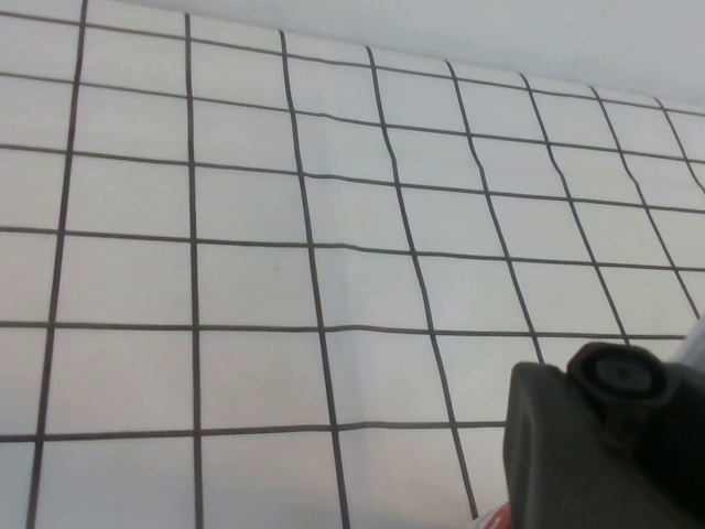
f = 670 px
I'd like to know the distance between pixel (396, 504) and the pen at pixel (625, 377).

136 millimeters or so.

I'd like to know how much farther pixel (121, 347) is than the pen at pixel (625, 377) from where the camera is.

Pixel (121, 347) is 122 millimeters farther back.

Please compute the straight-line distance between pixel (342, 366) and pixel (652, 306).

162 millimeters

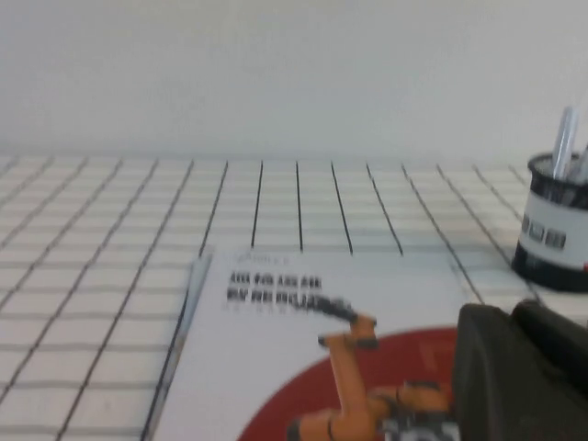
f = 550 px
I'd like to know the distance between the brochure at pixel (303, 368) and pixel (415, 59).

487 millimeters or so.

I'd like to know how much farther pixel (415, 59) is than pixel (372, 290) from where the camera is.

Pixel (415, 59) is 253 millimeters farther back.

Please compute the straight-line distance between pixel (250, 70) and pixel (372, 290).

385 millimeters

